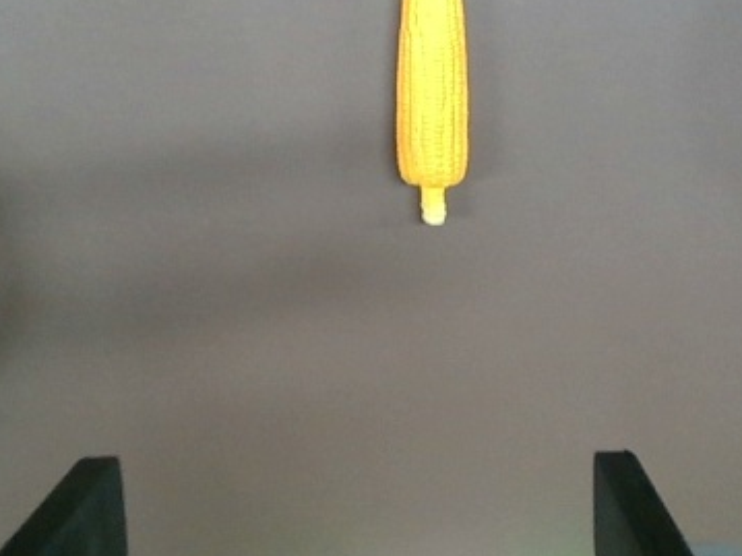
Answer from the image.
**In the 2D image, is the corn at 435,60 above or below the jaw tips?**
The corn at 435,60 appears above the jaw tips in the 2D image.

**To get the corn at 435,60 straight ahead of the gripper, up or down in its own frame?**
Move the gripper up.

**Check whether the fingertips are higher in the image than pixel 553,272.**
No.

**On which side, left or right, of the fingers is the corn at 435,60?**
Should be right.

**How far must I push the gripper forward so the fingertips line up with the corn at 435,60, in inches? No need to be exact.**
About 15 in, forward only.

